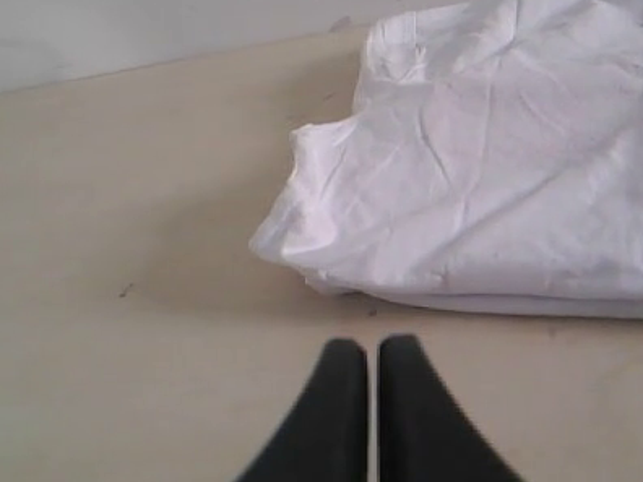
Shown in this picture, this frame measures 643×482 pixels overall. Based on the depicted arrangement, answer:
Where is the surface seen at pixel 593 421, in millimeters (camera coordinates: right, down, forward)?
(107, 70, 315)

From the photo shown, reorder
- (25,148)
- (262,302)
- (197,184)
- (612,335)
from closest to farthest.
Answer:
(612,335) → (262,302) → (197,184) → (25,148)

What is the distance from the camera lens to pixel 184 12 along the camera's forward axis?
2.354ft

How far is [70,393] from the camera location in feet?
1.417

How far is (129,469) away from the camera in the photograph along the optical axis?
377mm

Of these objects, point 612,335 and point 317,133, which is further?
point 317,133

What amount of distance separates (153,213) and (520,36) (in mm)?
271

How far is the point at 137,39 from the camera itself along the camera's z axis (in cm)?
75.1

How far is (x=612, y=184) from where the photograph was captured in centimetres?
36.9

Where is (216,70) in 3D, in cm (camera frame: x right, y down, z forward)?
(-9.4, -15.2, 71.4)

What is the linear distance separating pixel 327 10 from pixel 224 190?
228mm

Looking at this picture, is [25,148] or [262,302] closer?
[262,302]

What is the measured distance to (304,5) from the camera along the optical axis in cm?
68.5

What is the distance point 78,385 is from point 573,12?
0.375 m

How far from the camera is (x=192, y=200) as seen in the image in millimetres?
546

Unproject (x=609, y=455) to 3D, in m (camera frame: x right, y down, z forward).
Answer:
(0.108, 0.080, 0.302)

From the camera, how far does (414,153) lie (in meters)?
0.437

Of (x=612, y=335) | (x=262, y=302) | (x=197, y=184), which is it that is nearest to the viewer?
(x=612, y=335)

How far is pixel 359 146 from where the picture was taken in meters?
0.453

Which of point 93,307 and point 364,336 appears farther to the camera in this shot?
point 93,307

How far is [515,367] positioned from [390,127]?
168 millimetres

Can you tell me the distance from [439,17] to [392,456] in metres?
0.541

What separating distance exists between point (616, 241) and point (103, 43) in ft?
1.863
